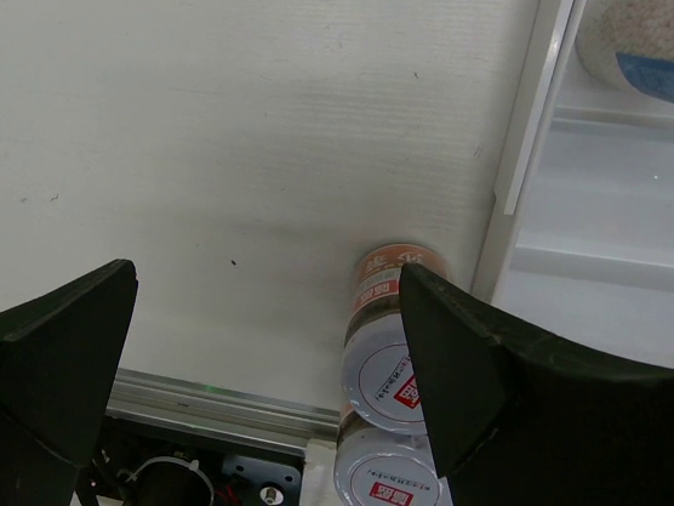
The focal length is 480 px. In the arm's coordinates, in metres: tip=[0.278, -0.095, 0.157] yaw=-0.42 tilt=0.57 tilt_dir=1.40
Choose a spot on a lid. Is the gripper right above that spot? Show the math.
Lid: pixel (378, 373)
Spot straight below the gripper: (312, 167)
Offset right in the image ~ 0.041 m
Offset up in the image ~ -0.074 m
Image right, in the arm's axes = (cos(yaw), sin(yaw)) = (cos(-0.42), sin(-0.42)) = (0.913, -0.408)
Image up, in the arm's axes = (-sin(yaw), cos(yaw)) = (0.408, 0.913)
Move = offset right * image right + offset up * image up = 0.041 * (0.913, -0.408) + (-0.074) * (0.408, 0.913) = (0.007, -0.084) m
Goal = tip + move = (0.278, -0.095) + (0.007, -0.084) = (0.285, -0.179) m
Distance to move = sqrt(0.007**2 + (-0.084)**2) = 0.084 m
Lined up (within 0.02 m)? 0.084 >= 0.02, so no
